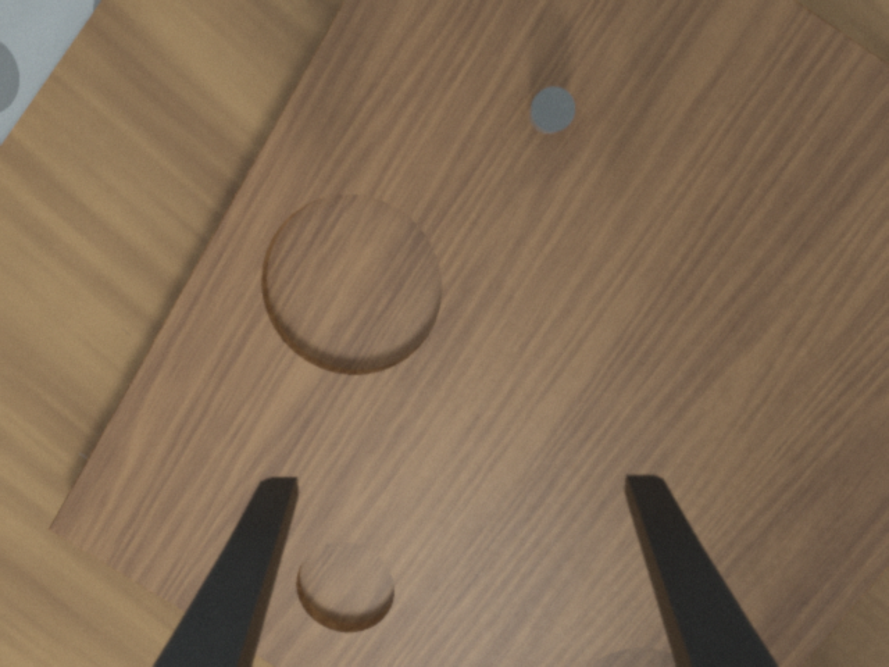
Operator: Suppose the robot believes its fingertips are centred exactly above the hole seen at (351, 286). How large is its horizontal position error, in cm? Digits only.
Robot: 3.7
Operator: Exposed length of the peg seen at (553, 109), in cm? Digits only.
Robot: 2.4
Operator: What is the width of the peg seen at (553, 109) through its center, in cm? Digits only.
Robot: 0.9
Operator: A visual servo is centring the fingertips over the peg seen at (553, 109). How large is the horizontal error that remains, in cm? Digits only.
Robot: 6.3
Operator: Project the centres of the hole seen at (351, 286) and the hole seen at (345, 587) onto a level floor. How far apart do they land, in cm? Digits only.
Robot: 8.1
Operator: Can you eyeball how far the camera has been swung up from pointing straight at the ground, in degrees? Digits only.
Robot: 14
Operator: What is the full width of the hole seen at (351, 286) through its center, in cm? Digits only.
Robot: 4.5
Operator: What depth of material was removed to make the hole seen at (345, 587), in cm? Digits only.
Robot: 0.5
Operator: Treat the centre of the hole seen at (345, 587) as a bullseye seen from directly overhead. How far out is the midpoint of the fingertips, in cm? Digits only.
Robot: 7.0
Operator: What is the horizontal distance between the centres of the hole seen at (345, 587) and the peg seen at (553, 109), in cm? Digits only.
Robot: 13.1
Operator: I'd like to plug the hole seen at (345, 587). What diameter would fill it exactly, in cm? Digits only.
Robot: 2.6
